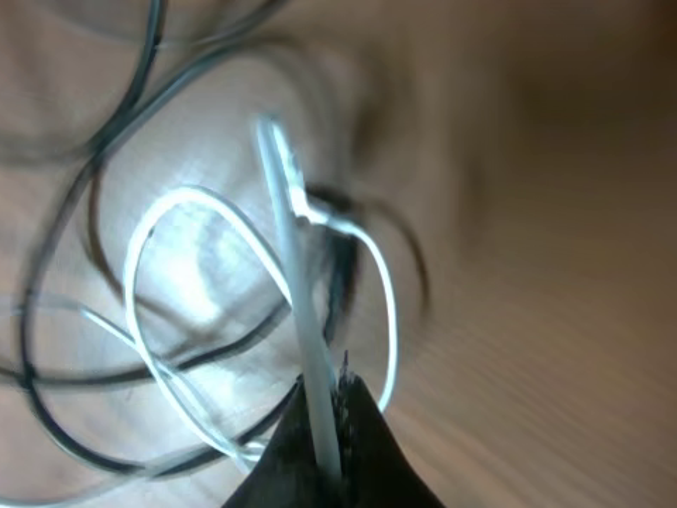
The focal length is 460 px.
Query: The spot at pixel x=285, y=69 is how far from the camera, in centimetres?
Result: 16.4 cm
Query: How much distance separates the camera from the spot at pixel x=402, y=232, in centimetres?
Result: 17.9 cm
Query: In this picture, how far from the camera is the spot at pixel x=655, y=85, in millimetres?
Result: 158 mm
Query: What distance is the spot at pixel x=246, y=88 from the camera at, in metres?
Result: 0.167 m
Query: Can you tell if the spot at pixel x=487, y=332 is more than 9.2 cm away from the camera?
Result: yes
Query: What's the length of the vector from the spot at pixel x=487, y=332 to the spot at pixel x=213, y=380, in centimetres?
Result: 12.1 cm
